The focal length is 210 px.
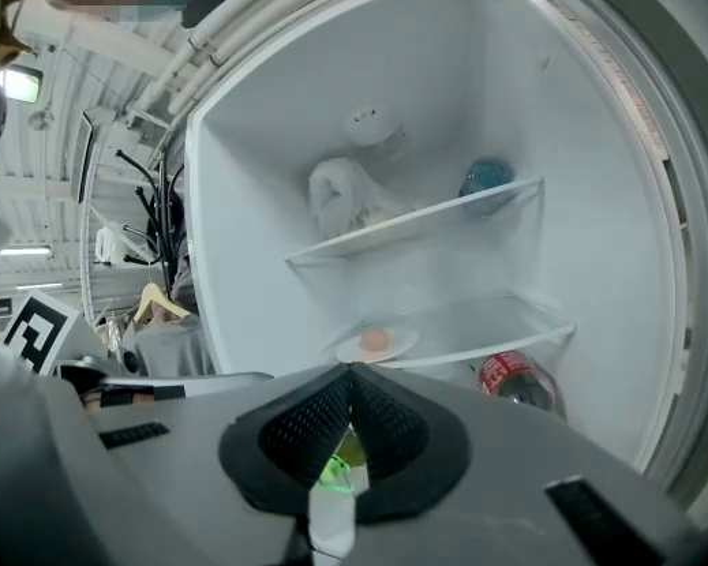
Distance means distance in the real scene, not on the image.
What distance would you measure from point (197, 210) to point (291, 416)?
0.265 metres

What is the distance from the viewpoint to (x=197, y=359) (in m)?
0.406

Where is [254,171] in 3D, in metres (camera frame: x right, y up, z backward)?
(-0.175, 0.194, -0.310)

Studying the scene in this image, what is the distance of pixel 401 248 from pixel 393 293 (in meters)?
0.127

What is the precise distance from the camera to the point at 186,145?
0.710ft

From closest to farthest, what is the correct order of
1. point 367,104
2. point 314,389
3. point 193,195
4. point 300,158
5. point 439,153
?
point 314,389, point 193,195, point 367,104, point 300,158, point 439,153

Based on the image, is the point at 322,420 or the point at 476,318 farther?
the point at 476,318

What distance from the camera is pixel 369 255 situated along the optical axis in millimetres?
583

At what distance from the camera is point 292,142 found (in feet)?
1.046

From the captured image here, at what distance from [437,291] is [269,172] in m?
0.481

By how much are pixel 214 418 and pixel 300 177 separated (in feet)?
1.509

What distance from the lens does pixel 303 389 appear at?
83 mm

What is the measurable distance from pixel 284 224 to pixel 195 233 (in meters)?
0.170

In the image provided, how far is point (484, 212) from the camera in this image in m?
0.400

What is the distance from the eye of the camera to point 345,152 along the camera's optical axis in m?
0.384

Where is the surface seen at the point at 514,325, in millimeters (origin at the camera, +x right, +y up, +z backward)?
(332, -92, -364)

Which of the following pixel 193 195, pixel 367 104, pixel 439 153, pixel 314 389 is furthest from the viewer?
pixel 439 153

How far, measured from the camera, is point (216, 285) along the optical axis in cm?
22.1

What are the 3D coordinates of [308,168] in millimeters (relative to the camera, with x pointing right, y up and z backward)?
(-98, 247, -403)

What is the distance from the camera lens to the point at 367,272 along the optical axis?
59.0 centimetres

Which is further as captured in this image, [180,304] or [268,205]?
[180,304]

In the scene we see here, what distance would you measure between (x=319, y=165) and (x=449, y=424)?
0.427 metres

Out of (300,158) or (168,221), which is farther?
(168,221)
